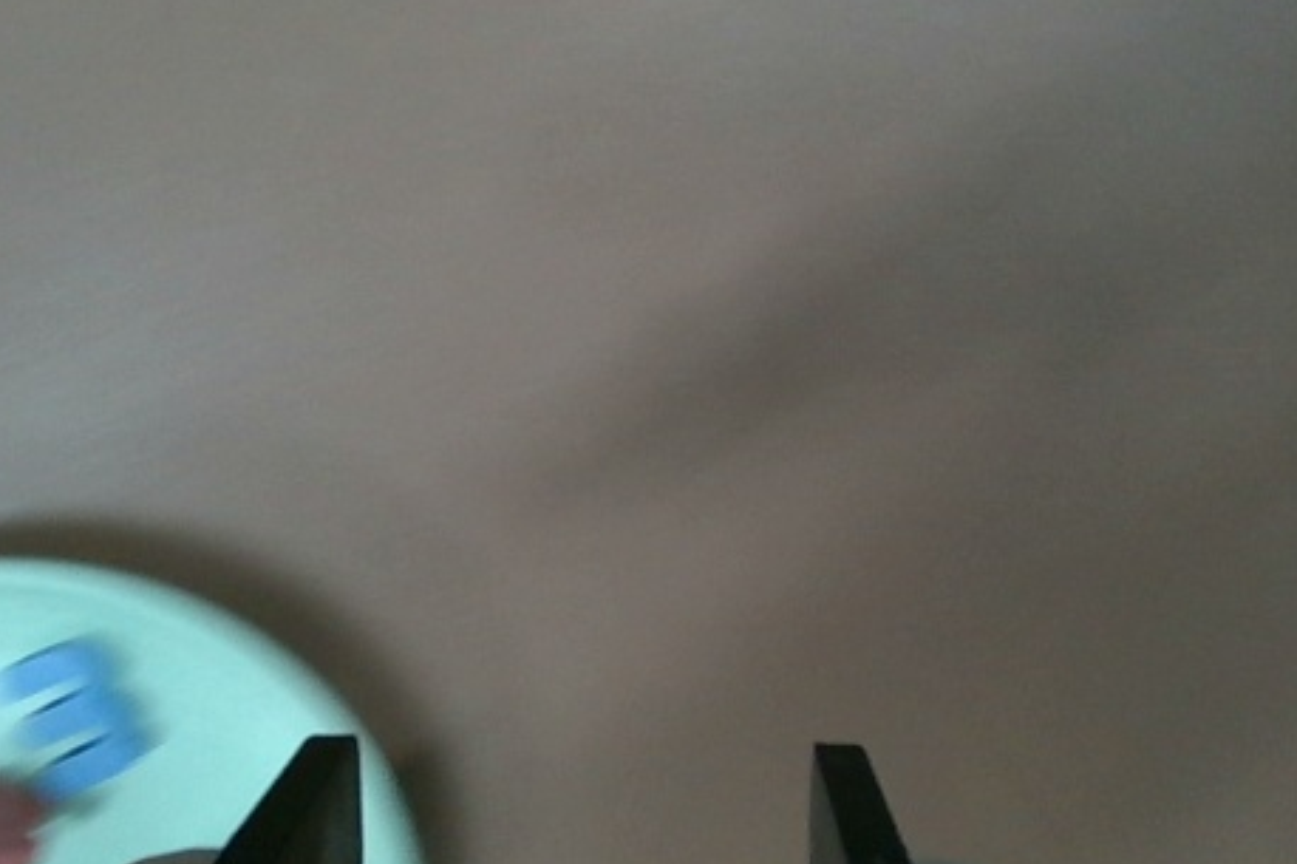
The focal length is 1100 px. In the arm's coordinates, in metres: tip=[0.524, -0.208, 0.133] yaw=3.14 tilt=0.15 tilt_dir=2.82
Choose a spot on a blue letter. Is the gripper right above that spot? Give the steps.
Blue letter: pixel (75, 715)
Spot straight below the gripper: (545, 565)
Offset right in the picture: about -0.122 m
Offset up in the picture: about -0.029 m
Picture right, in the arm's axes = (cos(yaw), sin(yaw)) = (cos(3.14), sin(3.14)) = (-1.000, 0.002)
Picture up, in the arm's axes = (-sin(yaw), cos(yaw)) = (-0.002, -1.000)
Move = offset right * picture right + offset up * picture up = -0.122 * (-1.000, 0.002) + (-0.029) * (-0.002, -1.000) = (0.122, 0.029) m
Target = tip + move = (0.524, -0.208) + (0.122, 0.029) = (0.646, -0.179) m
Distance to move = sqrt(0.122^2 + 0.029^2) = 0.125 m
Lined up (within 0.02 m)? 0.125 >= 0.02, so no
